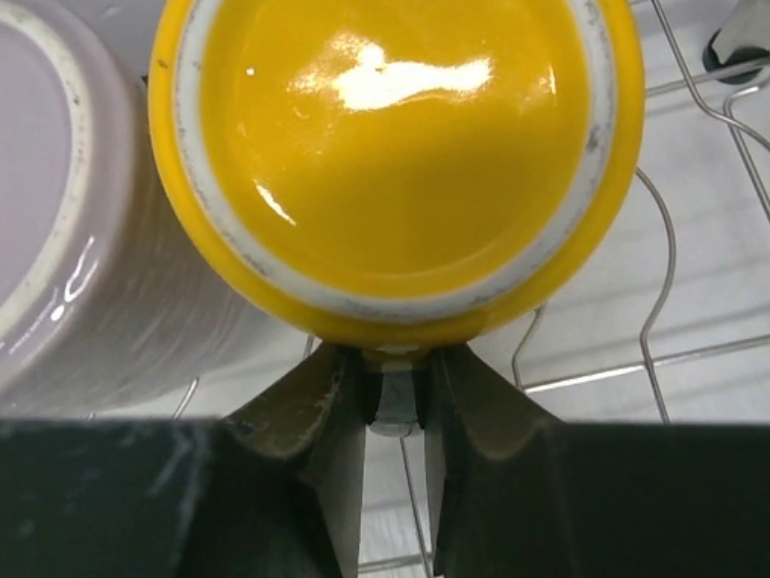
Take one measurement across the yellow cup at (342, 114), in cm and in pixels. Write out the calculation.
Physical span ≈ 7.6 cm
Edges: (150, 114), (641, 114)
Apparent span = 641 - 150 = 491 px
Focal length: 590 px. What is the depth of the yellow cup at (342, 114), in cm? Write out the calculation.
Depth = focal length · physical span / apparent span = 590 · 7.6 / 491 = 9.1 cm
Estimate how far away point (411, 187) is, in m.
0.093
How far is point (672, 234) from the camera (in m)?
0.221
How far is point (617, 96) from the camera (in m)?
0.087
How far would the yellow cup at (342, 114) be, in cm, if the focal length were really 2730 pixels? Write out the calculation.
Depth = focal length · physical span / apparent span = 2730 · 7.6 / 491 = 42.3 cm
